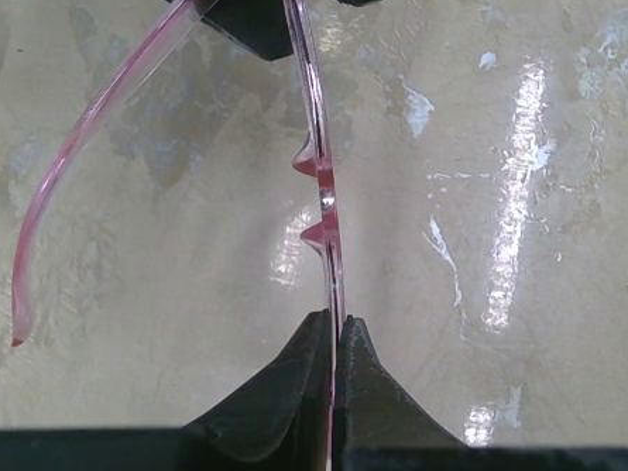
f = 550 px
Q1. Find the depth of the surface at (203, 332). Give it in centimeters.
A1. 28.8

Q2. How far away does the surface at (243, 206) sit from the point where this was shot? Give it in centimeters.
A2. 29.3

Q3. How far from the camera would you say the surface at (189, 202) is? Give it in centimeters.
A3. 29.7

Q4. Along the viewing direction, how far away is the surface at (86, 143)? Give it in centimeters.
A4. 30.6

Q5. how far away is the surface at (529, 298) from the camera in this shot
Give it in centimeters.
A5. 27.2

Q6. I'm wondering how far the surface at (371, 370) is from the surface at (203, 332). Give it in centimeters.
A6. 19.9

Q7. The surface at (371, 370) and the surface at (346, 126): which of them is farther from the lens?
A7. surface at (346, 126)

